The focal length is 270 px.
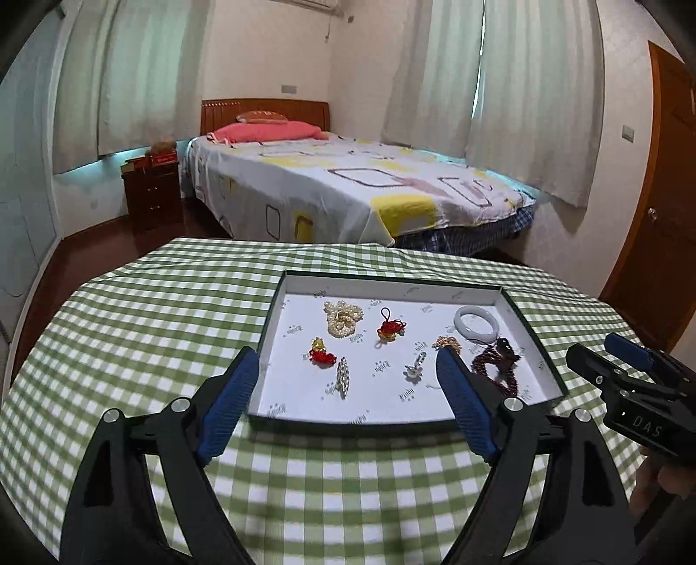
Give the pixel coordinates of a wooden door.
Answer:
(657, 209)

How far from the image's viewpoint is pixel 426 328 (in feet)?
1.08

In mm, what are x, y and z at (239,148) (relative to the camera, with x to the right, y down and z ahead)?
(-620, -757, 1312)

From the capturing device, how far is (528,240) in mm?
1475

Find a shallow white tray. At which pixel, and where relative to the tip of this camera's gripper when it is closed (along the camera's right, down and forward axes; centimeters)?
[383,424], offset (2.7, 7.4, 5.0)

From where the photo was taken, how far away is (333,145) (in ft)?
5.28

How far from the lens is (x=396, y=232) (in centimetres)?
58.6

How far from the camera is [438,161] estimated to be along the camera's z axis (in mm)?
1554

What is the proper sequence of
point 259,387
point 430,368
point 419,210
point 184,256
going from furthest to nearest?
point 419,210, point 184,256, point 430,368, point 259,387

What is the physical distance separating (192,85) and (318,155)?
1527mm

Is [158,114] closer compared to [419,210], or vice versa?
[419,210]

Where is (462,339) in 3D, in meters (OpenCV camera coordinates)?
(0.145, 0.075, 0.315)

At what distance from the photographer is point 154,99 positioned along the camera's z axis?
1296 mm

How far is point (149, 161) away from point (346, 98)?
75.23 inches

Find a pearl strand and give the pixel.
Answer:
(344, 320)

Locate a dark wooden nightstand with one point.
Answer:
[152,191]

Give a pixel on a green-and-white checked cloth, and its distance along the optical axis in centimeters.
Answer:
(152,330), 26.6 centimeters

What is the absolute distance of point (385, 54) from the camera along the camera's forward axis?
1.74 metres

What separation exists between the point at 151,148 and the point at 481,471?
7.486 feet

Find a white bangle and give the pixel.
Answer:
(476, 324)

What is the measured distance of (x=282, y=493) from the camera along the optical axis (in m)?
0.15

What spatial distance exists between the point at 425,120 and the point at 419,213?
1.51 meters

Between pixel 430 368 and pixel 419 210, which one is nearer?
pixel 430 368
